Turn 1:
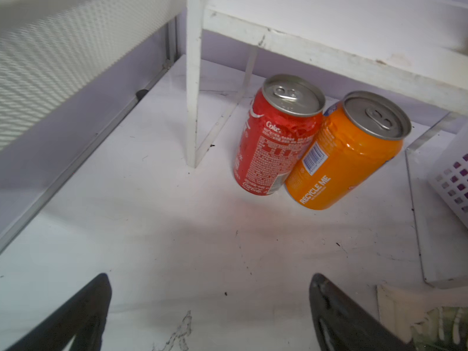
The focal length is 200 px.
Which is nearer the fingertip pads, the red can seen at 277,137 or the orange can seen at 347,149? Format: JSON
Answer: {"answer": "red can"}
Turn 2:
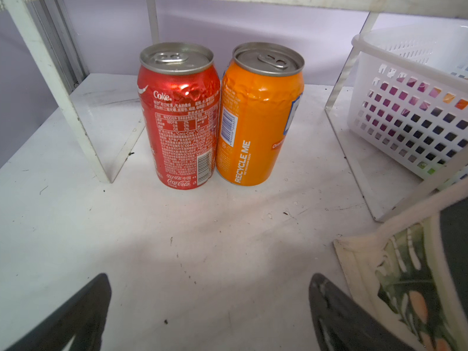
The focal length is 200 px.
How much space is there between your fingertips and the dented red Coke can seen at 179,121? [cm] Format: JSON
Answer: {"answer_cm": 10.5}
